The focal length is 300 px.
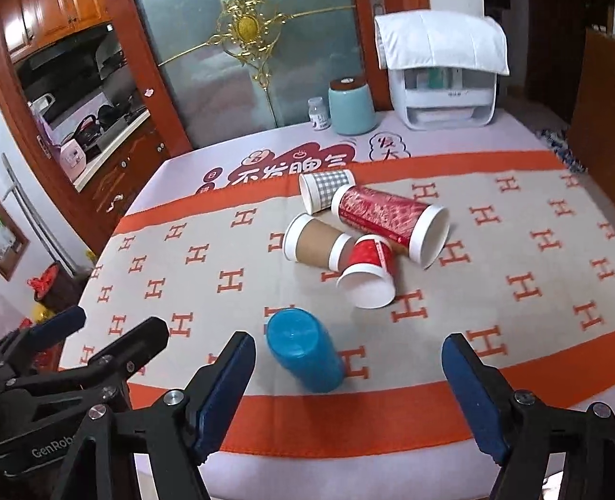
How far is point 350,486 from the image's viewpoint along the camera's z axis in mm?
241

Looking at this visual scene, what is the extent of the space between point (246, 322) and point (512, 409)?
0.392m

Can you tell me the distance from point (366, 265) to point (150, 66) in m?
0.905

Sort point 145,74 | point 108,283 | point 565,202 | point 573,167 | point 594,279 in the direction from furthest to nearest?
point 573,167, point 145,74, point 108,283, point 565,202, point 594,279

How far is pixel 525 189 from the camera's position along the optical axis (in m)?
0.451

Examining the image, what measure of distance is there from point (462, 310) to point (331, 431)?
0.749 ft

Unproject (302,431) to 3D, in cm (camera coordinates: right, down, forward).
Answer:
(-1.2, 21.1, 29.7)

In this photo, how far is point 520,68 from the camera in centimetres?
230.6

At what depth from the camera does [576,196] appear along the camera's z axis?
404mm

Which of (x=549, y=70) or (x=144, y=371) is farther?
(x=549, y=70)

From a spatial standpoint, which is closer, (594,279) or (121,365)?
(121,365)

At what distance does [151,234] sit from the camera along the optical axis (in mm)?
648

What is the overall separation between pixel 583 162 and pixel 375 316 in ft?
7.398

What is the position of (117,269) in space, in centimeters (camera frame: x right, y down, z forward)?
(-46.3, 4.0, 60.3)

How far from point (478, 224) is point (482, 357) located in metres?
0.232

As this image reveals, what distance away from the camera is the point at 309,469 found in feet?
0.867

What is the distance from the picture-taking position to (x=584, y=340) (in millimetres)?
248

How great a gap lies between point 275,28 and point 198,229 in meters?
0.596

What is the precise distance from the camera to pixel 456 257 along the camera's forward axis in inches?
15.69

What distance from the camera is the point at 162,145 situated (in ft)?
6.549

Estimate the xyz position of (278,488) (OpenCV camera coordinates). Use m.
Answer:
(-0.044, 0.270, 0.255)

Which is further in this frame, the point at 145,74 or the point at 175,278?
the point at 145,74

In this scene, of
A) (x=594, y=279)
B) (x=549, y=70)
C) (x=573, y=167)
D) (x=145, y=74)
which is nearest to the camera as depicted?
(x=594, y=279)
